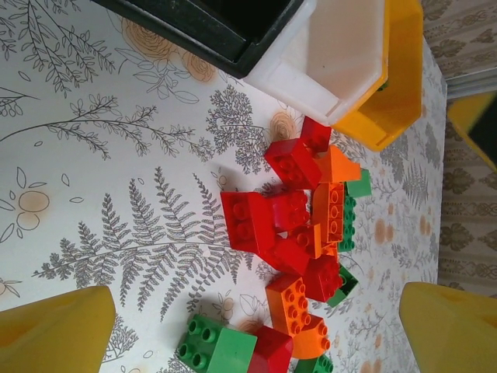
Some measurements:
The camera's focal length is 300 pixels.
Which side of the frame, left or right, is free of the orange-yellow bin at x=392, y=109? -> left
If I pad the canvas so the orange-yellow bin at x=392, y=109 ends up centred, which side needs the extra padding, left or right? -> right
